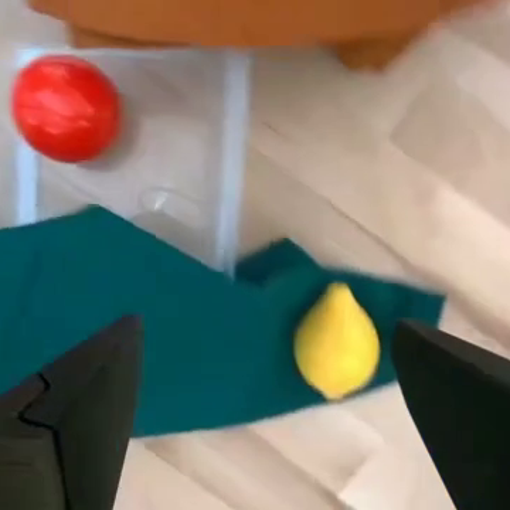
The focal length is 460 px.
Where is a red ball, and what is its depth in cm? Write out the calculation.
Pixel: (68, 114)
Endpoints: (12, 109), (121, 109)
Span in pixels = 121 - 12 = 109 px
Actual span: about 5.5 cm
Distance = focal length * actual span / span in pixels = 460 * 5.5 / 109 = 23.2 cm
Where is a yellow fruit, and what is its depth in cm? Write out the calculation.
Pixel: (335, 344)
Endpoints: (310, 310), (363, 386)
Span in pixels = sqrt((363 - 310)^2 + (386 - 310)^2) = 93 px
Actual span: about 4.8 cm
Distance = focal length * actual span / span in pixels = 460 * 4.8 / 93 = 23.7 cm
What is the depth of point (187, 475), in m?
0.286
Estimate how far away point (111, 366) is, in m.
0.080
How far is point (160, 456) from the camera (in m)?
0.286
